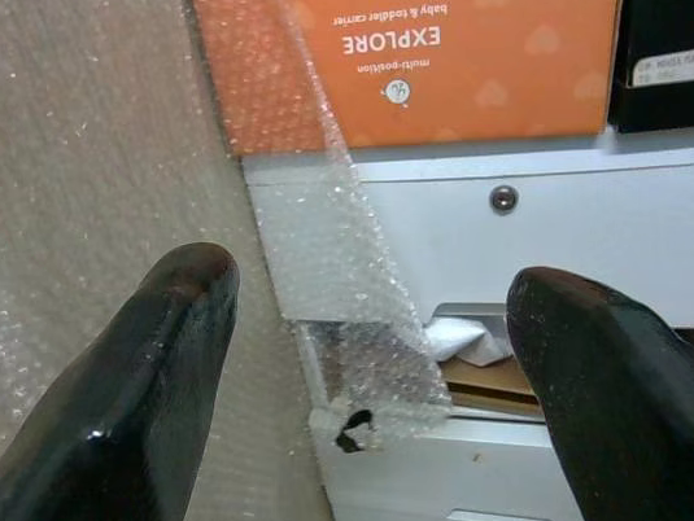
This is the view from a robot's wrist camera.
lens-to-spot at 288,410 distance (cm) ... 50.6
distance the spot at 315,434 to the spot at 192,347 (cm) ... 52.7
real distance the spot at 382,148 to the spot at 688,189 (cm) ... 21.9
